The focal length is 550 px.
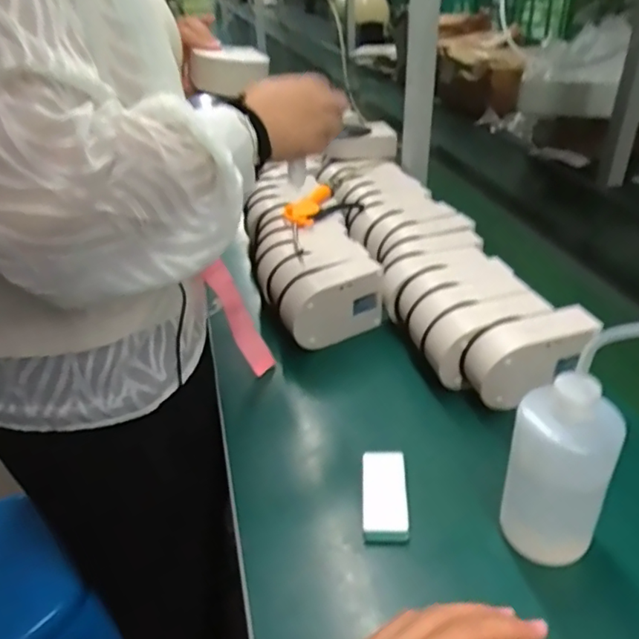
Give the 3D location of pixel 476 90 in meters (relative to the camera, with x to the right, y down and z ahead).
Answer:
(0.443, -0.646, 1.561)

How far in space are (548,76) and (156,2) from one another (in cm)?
95.7

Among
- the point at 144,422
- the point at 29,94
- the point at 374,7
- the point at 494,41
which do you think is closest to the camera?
the point at 29,94

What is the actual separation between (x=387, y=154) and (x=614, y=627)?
0.849 metres

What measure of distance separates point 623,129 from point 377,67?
52.27 inches

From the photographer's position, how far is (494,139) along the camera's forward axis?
1.467m

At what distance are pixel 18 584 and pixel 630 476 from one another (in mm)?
826

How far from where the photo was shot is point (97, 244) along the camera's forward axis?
15.55 inches

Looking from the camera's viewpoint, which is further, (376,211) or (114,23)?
(376,211)

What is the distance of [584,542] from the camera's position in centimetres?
45.8

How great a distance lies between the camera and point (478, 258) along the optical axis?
2.359 feet

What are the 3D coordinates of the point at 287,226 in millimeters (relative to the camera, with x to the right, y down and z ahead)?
(-47, -139, 828)

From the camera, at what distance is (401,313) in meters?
0.703

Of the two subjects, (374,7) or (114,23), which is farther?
(374,7)

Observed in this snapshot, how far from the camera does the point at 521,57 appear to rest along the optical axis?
1.565 metres

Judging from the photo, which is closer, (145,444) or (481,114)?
(145,444)

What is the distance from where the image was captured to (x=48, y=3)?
348 millimetres

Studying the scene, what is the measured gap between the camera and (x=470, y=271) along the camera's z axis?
27.32 inches

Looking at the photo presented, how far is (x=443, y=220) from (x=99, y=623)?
766mm

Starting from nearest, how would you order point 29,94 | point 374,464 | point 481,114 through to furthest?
1. point 29,94
2. point 374,464
3. point 481,114

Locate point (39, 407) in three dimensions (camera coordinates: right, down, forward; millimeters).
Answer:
(-284, 89, 562)

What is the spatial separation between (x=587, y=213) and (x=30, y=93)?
1.177 meters

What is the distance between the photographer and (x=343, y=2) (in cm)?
227.4
